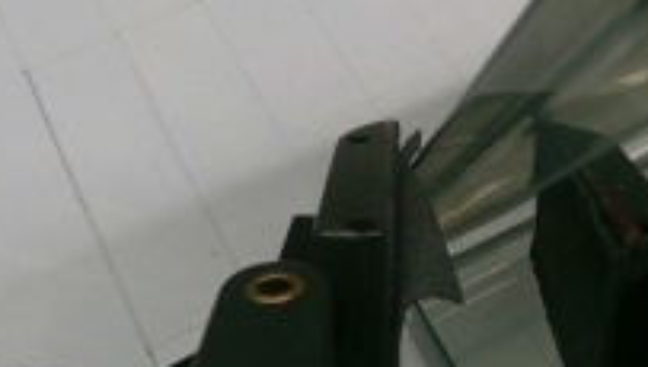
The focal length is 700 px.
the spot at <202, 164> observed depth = 216 millimeters
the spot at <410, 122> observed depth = 217 millimeters
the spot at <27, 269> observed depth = 206 millimeters
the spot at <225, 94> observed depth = 226 millimeters
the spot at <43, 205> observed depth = 214 millimeters
